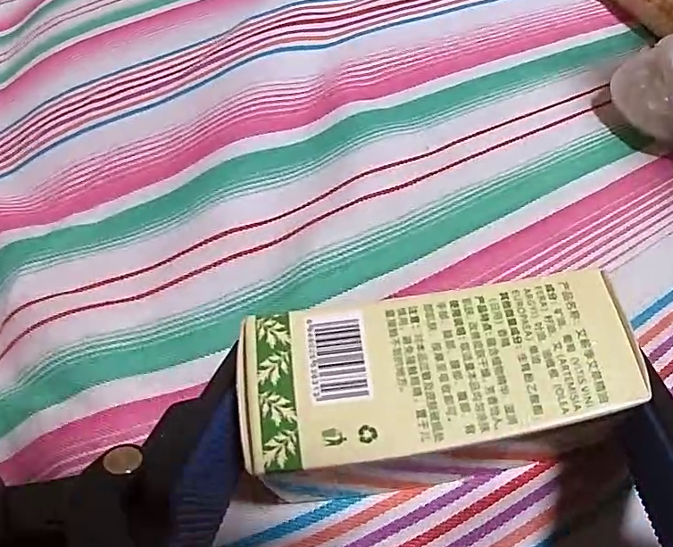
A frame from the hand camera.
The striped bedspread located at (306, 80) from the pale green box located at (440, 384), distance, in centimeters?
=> 13.6
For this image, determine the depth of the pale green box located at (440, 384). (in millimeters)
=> 92
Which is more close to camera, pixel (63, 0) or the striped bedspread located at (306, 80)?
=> striped bedspread located at (306, 80)
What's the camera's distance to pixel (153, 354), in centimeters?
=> 13.8
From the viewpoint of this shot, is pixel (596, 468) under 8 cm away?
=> no
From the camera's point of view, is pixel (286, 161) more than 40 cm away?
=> no
